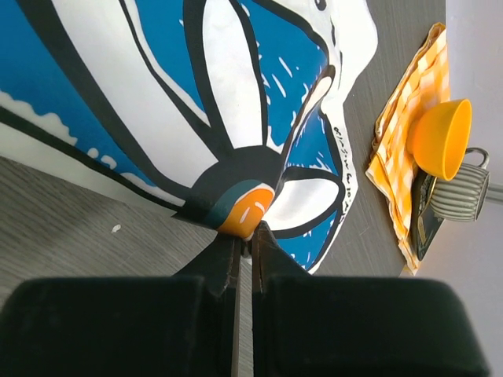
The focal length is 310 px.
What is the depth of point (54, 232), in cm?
15.0
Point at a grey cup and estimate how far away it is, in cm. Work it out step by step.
Position in the image: (458, 198)
Edges: (452, 220), (470, 147)
Apparent span = √((470 - 452)² + (220 - 147)²) = 75 px
Physical span ≈ 13.2 cm
Distance from the camera = focal length · physical span / apparent span = 310 · 13.2 / 75 = 54.6 cm
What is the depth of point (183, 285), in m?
0.035
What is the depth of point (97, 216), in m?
0.163
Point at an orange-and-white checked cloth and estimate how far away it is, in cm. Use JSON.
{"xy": [423, 86], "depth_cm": 41.9}
